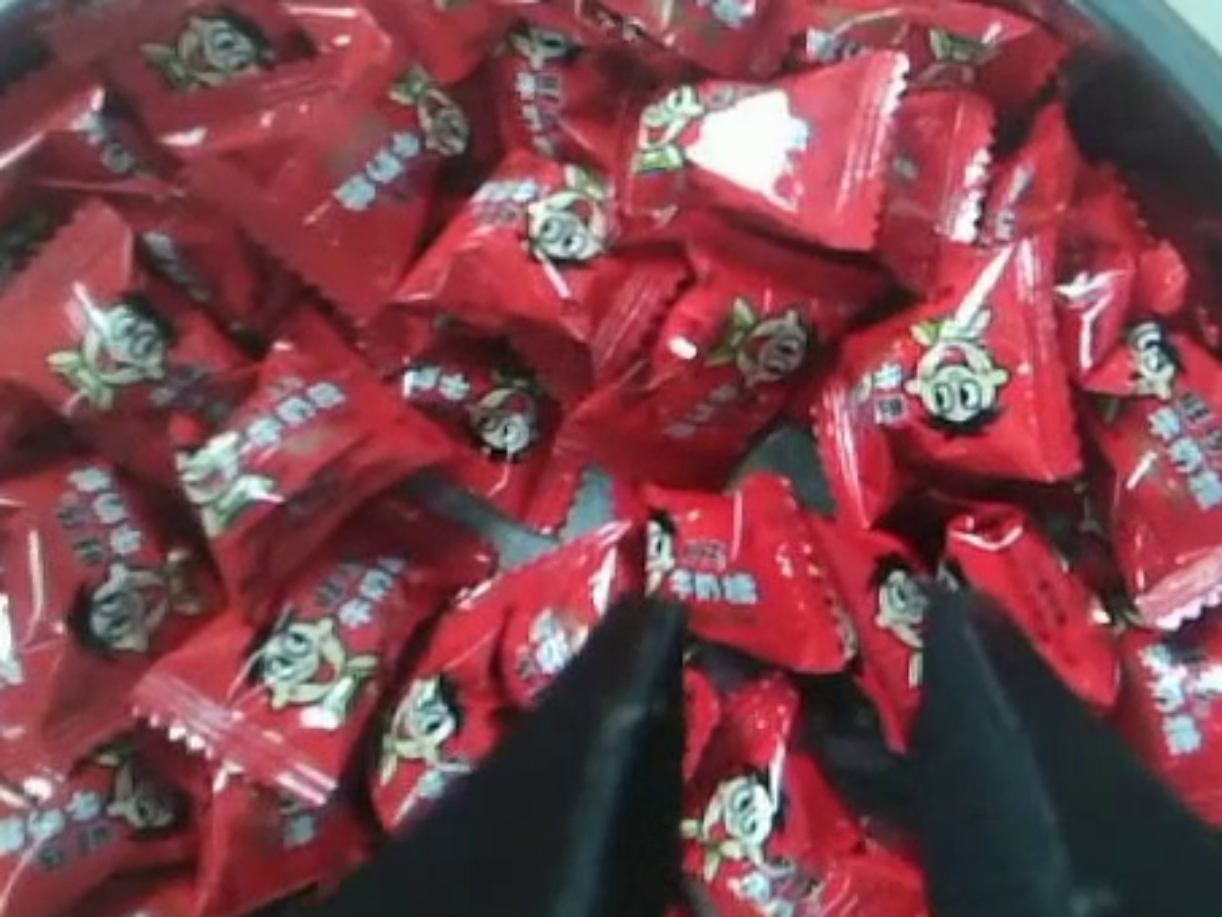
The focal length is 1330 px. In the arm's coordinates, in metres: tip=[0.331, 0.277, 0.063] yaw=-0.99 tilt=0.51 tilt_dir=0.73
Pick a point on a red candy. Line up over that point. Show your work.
Red candy: pixel (1220, 489)
Where the gripper would land: (828, 640)
Offset right in the picture ≈ 0.051 m
Offset up in the picture ≈ 0.021 m
Picture right, in the arm's axes = (cos(yaw), sin(yaw)) = (cos(-0.99), sin(-0.99)) = (0.549, -0.836)
Picture up, in the arm's axes = (-sin(yaw), cos(yaw)) = (0.836, 0.549)
Move = offset right · picture right + offset up · picture up = 0.051 · (0.549, -0.836) + 0.021 · (0.836, 0.549) = (0.046, -0.031) m
Goal = tip + move = (0.331, 0.277) + (0.046, -0.031) = (0.377, 0.246) m
Distance to move = √(0.046² + (-0.031)²) = 0.055 m
Lined up before moving (within 0.02 m)? 0.055 ≥ 0.02, so no
